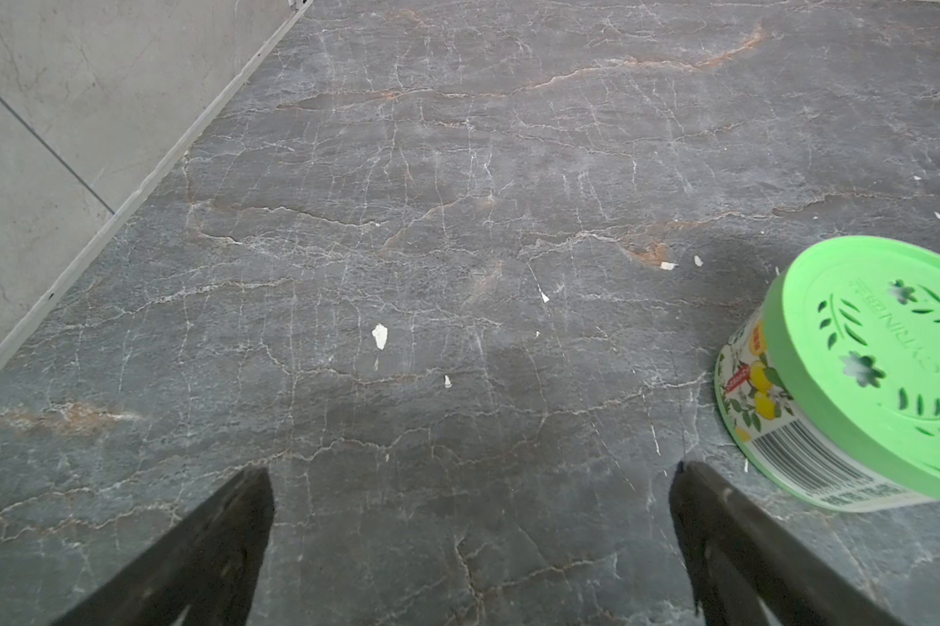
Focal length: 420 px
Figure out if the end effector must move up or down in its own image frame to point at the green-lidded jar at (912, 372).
Up
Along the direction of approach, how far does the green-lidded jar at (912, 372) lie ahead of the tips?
About 0.021 metres
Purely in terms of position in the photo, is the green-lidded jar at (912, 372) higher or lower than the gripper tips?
Higher
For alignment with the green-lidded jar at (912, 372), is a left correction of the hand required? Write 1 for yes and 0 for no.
0
